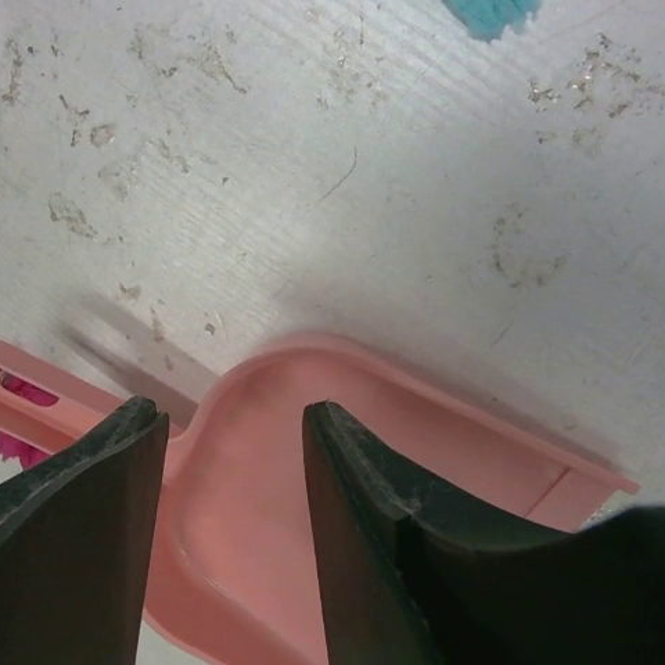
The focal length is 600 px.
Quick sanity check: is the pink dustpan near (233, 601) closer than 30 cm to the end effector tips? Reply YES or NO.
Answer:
YES.
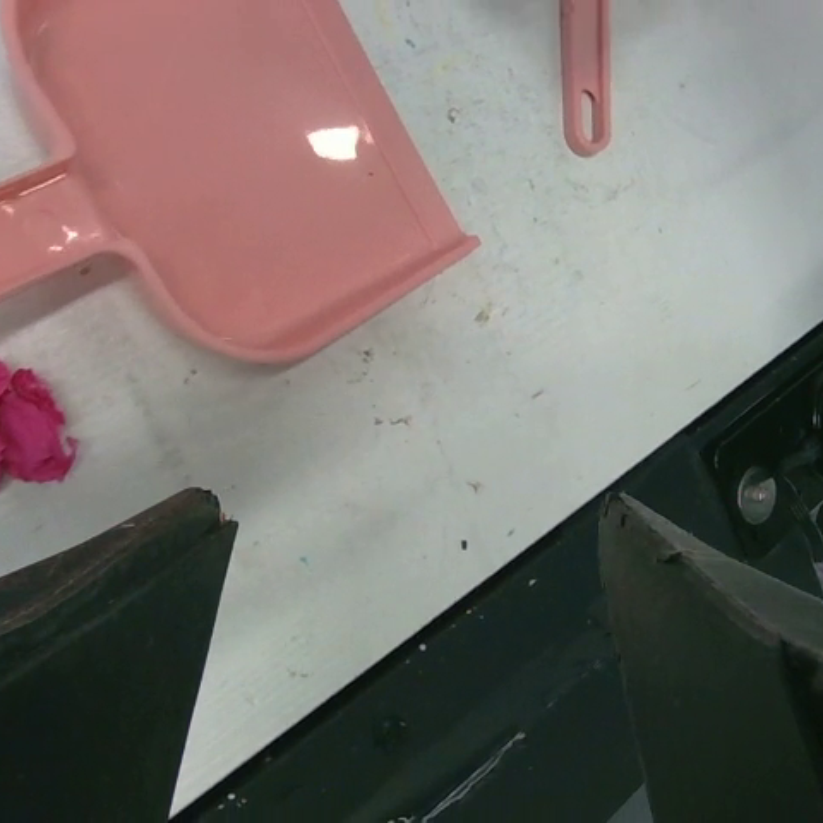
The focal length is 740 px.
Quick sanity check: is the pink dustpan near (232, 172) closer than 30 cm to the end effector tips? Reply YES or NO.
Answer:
YES.
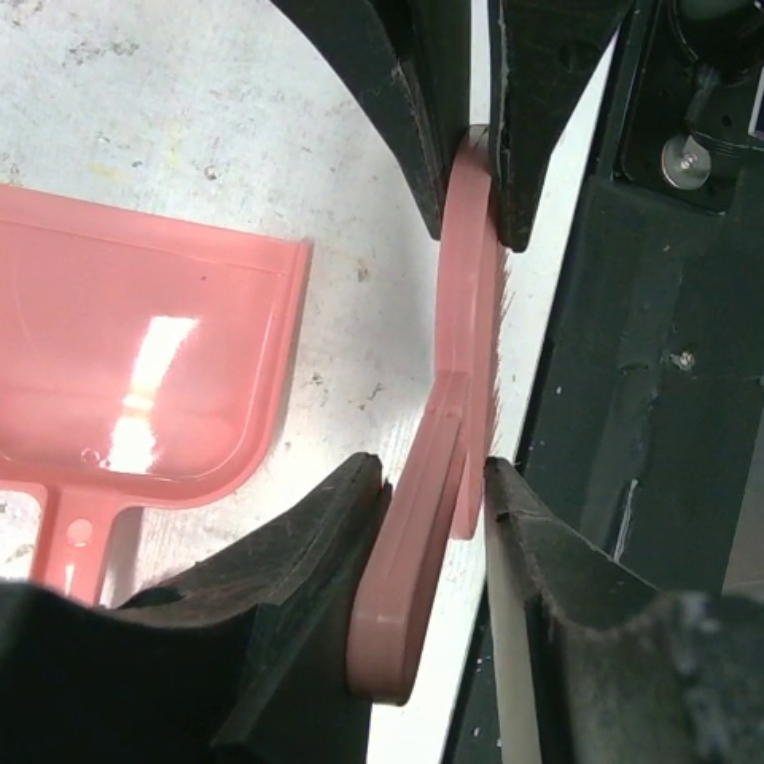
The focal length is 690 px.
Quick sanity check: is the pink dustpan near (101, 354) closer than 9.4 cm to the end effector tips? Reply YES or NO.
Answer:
NO.
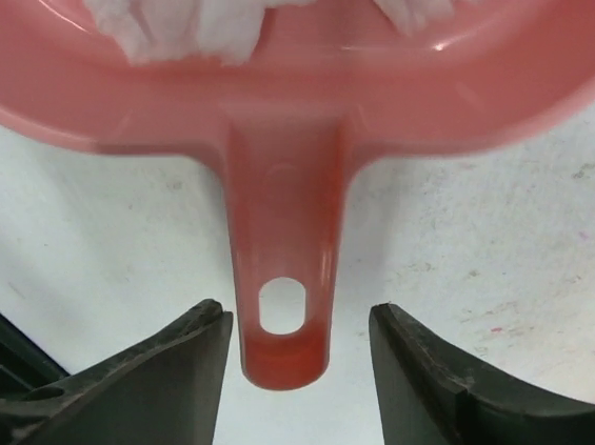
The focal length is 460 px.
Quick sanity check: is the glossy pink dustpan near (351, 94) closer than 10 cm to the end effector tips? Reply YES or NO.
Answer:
YES.
